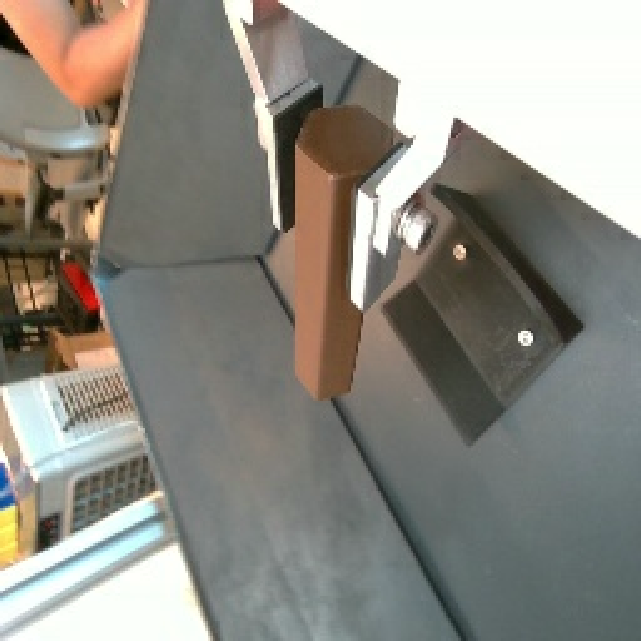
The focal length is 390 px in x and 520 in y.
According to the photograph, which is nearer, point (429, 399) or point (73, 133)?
point (429, 399)

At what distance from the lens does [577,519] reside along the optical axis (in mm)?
305

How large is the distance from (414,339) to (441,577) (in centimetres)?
18.5

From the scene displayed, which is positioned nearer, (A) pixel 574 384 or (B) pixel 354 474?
(A) pixel 574 384

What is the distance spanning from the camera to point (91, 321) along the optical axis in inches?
118.81

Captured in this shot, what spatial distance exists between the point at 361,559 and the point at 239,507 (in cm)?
13.8

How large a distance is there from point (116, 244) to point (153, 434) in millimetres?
213

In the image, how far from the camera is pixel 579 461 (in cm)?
30.1

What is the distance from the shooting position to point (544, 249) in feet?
1.01

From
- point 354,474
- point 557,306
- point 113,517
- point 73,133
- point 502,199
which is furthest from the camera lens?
point 73,133

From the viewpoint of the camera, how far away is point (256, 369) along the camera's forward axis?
479 mm

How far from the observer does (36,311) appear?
11.385ft

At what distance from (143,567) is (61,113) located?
5.710 ft

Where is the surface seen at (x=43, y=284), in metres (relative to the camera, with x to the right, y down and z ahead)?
(-2.662, -0.269, 3.824)

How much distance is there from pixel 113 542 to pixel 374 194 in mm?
472

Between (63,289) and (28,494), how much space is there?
7.541 feet

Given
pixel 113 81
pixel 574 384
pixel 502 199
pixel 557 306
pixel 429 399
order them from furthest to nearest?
1. pixel 113 81
2. pixel 429 399
3. pixel 502 199
4. pixel 574 384
5. pixel 557 306

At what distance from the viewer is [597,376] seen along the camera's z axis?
0.29 metres

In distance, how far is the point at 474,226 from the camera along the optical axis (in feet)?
0.94

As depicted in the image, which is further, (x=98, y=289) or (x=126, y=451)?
(x=126, y=451)

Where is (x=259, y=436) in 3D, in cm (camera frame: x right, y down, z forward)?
(-6.3, 10.1, 45.2)

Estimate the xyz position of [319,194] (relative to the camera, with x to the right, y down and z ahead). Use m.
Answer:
(0.002, -0.030, 0.122)

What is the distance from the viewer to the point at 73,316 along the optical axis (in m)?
3.15
